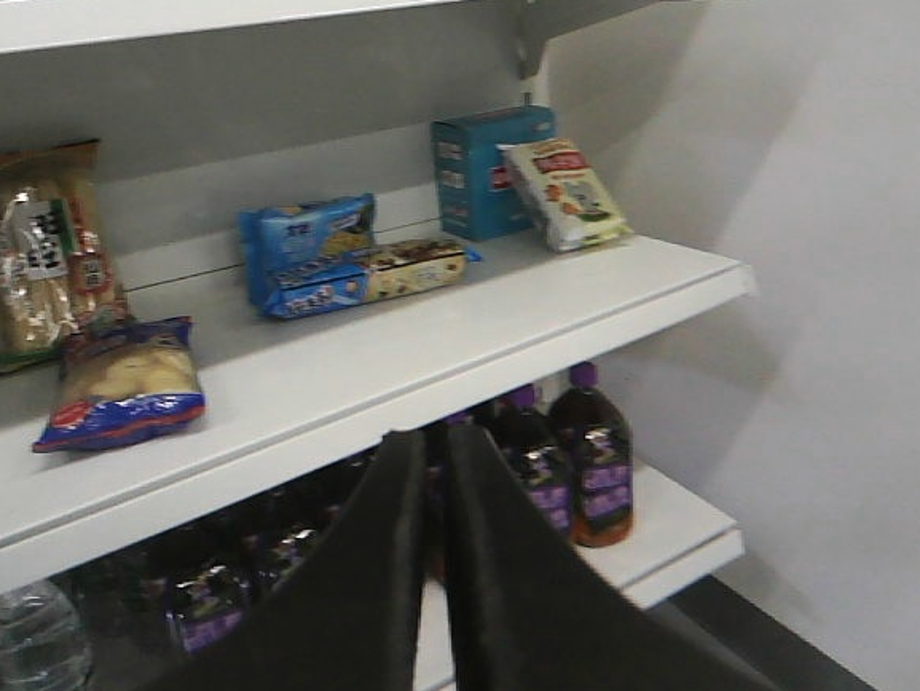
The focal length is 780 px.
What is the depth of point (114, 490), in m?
0.526
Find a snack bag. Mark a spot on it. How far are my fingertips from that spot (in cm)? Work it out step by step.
Where the fingertips would meet: pixel (434, 489), depth ≈ 12.0 cm
Snack bag: pixel (27, 200), depth ≈ 72.7 cm
Ahead = object depth − fingertip depth = 72.7 − 12.0 = 60.7 cm
Right of the fingertips ≈ -37.4 cm
Down from the fingertips ≈ -11.6 cm
Total distance = √(ahead² + right² + down²) = √(60.7² + (-37.4)² + (-11.6)²) = 72.2 cm
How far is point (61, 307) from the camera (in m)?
0.735
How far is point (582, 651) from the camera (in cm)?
6.4
